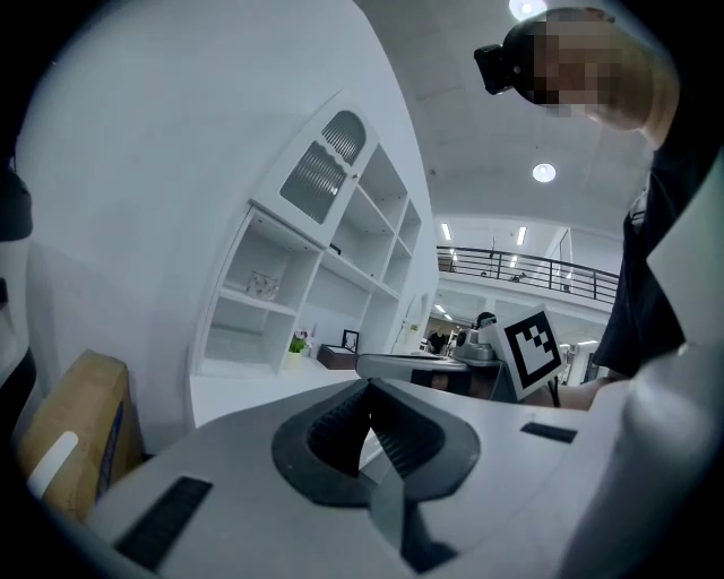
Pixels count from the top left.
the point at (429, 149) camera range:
149.1 inches.
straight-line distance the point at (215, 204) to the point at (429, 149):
217.6 inches.
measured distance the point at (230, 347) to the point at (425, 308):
84.4 inches.
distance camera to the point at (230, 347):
21.6 inches.
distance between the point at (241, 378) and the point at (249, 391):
2.6 inches.
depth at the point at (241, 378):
17.0 inches.
